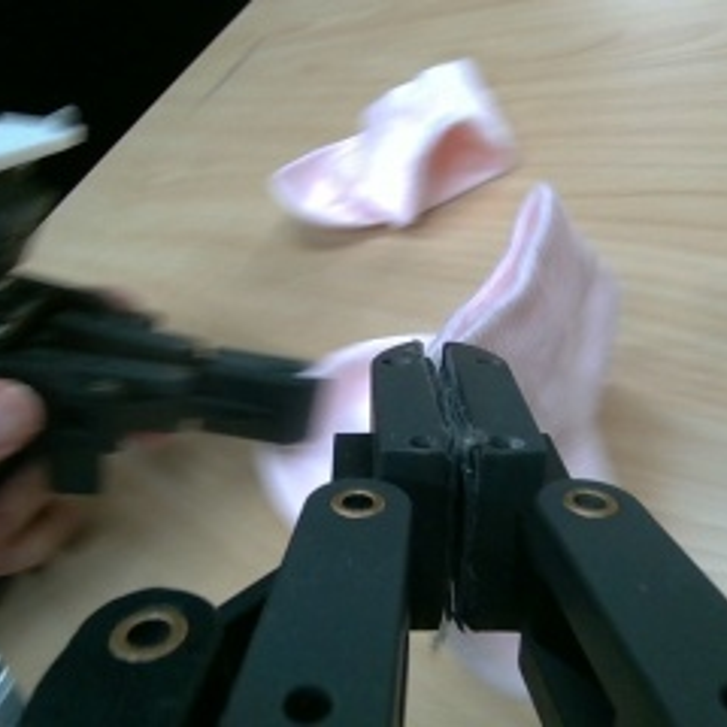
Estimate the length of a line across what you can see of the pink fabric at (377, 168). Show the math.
Actual size ≈ 10.1 cm
Opposite edges: (295, 214), (494, 105)
Size in the image = √((494 - 295)² + (214 - 105)²) = 227 px
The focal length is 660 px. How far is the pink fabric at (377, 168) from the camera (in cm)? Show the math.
Depth = focal length × actual size / size in the image = 660 × 10.1 / 227 = 29.4 cm
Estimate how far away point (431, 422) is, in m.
0.086
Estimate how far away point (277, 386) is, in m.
0.210
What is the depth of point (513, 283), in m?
0.160
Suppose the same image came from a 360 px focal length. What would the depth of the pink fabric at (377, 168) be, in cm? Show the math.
Depth = focal length × actual size / size in the image = 360 × 10.1 / 227 = 16.0 cm
